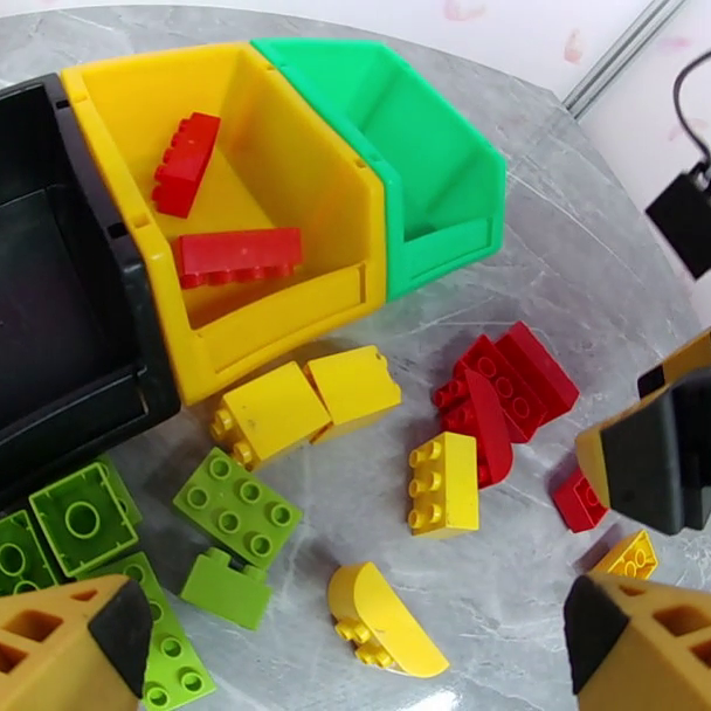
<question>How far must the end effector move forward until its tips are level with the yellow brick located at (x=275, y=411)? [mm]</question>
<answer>117</answer>
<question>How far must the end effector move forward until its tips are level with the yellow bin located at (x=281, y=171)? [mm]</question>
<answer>224</answer>
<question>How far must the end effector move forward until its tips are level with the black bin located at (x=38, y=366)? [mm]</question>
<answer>114</answer>
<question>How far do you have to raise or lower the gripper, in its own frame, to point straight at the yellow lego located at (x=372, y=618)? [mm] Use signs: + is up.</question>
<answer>-92</answer>
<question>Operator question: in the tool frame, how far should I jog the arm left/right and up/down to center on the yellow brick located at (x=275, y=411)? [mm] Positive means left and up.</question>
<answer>+37, -27</answer>
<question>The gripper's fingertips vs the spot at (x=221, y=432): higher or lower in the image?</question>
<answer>Lower.</answer>
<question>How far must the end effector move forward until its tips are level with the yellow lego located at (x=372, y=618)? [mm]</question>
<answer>57</answer>
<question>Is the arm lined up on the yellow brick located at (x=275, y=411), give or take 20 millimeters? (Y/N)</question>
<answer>N.</answer>
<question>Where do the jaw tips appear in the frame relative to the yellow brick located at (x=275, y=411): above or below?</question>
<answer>Below.</answer>
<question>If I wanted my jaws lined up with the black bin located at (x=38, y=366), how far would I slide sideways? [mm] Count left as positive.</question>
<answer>+153</answer>
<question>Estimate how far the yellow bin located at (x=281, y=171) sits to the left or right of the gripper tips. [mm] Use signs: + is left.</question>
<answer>+45</answer>
